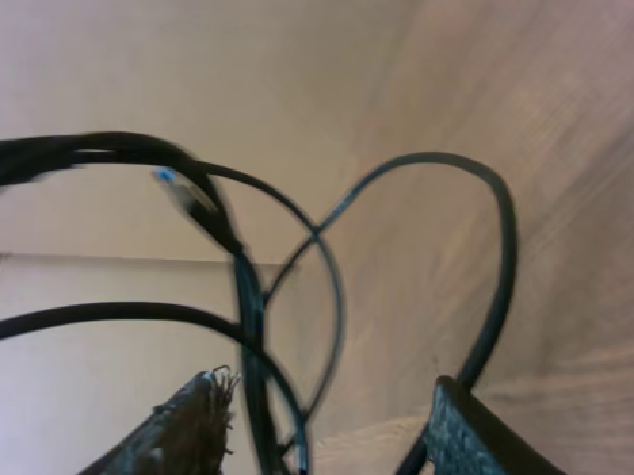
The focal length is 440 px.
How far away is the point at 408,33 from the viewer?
47.1 cm

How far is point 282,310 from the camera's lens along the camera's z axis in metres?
1.067

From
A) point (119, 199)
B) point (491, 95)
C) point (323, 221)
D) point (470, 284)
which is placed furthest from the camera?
point (323, 221)

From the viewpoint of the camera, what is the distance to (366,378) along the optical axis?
0.588 metres

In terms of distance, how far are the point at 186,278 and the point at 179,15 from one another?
0.693m

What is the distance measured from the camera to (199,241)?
0.890 m

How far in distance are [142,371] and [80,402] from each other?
0.126 m

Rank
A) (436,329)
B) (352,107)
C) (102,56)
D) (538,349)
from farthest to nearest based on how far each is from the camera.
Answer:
(352,107), (102,56), (436,329), (538,349)

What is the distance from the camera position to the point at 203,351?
985 millimetres

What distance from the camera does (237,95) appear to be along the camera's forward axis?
55.3 cm

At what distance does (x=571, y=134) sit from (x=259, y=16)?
341 mm

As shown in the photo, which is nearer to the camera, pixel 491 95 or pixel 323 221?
pixel 491 95

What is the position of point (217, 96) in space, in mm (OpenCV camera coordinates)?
(-123, -175, 551)

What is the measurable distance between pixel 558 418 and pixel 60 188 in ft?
2.403

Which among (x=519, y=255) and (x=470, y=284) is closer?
(x=519, y=255)

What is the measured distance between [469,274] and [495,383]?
8.5 centimetres

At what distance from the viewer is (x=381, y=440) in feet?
1.759

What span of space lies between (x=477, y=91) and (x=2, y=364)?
3.336 ft

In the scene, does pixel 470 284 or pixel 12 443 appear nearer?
pixel 470 284

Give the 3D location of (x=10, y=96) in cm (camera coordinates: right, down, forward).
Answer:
(-36.6, -16.9, 53.6)

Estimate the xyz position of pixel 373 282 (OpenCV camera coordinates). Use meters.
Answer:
(0.074, 0.058, 0.568)

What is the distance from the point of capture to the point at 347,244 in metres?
0.687

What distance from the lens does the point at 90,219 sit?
79.3 centimetres
